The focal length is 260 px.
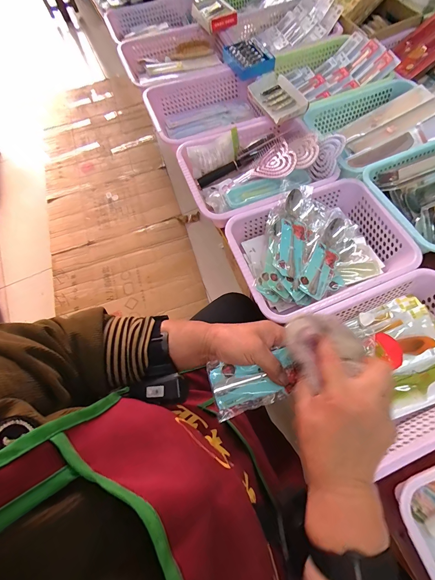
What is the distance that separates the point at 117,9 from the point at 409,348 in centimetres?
142.9

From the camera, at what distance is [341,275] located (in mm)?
545

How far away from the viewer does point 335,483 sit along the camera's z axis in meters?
0.242

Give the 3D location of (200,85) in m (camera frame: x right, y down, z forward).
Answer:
(-0.050, -0.602, 0.759)

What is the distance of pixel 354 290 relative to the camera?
0.483 meters

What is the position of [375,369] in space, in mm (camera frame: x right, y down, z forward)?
(160, 80, 267)

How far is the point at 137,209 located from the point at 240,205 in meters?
0.793

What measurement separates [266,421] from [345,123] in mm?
896

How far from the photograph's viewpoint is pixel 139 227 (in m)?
1.184

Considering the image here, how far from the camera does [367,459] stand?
0.245m

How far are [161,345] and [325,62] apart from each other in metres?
0.976

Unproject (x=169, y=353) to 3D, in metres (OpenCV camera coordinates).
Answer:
(-0.060, 0.080, 0.339)

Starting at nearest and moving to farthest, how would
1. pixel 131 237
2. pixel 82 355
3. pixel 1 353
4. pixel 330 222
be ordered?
pixel 1 353 < pixel 82 355 < pixel 330 222 < pixel 131 237

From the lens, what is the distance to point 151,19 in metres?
0.972

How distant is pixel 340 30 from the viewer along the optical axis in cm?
80.4

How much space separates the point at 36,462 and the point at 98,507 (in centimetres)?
4.3

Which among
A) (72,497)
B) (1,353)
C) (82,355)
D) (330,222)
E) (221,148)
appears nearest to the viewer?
(72,497)

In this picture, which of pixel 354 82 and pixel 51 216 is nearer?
pixel 354 82

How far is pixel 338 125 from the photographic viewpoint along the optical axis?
733 millimetres

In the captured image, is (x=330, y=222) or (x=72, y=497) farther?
(x=330, y=222)

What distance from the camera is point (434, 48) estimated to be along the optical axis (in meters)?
0.720

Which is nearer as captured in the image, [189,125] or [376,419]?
[376,419]

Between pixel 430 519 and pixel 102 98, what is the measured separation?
6.946 feet
